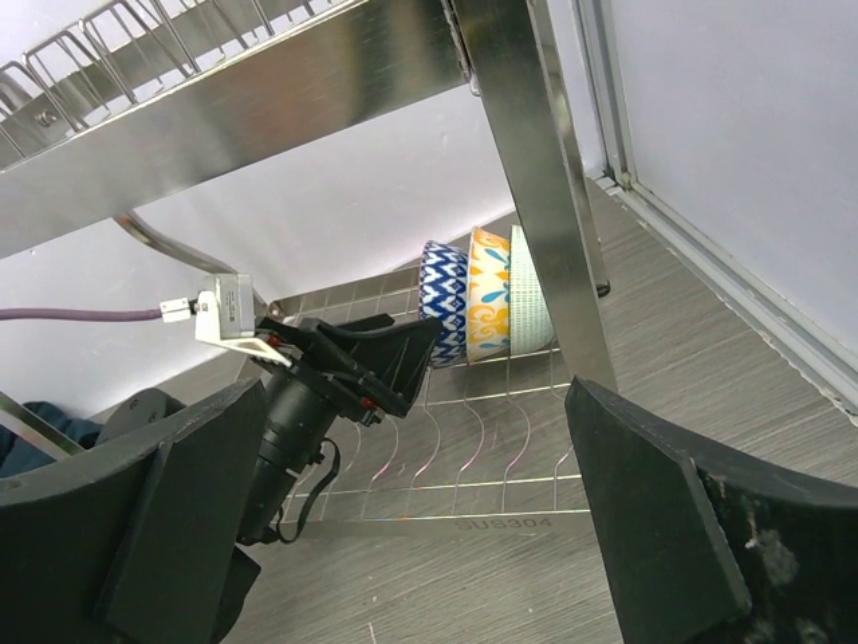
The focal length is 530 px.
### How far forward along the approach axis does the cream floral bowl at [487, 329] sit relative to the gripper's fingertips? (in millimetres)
188 mm.

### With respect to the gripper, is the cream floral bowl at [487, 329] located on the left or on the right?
Right.

